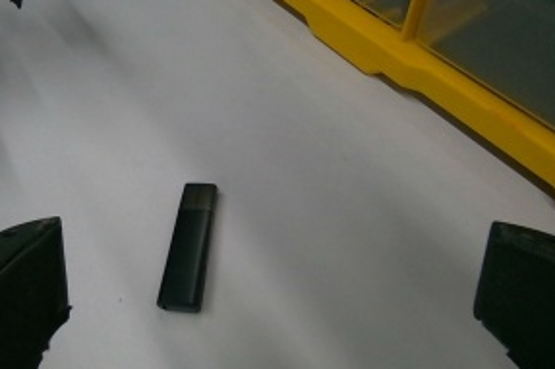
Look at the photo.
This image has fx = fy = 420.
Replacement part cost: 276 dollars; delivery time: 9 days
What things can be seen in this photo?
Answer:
A small dark stick-like object, part of a yellow-framed object with clear panels, and two dark gripper fingers.
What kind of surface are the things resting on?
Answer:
They are on a plain, smooth, pale grey or white surface.
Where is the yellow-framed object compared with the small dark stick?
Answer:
Above it and to the right
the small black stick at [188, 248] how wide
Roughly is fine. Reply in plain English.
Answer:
About 16 mm across.
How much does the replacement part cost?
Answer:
276 dollars
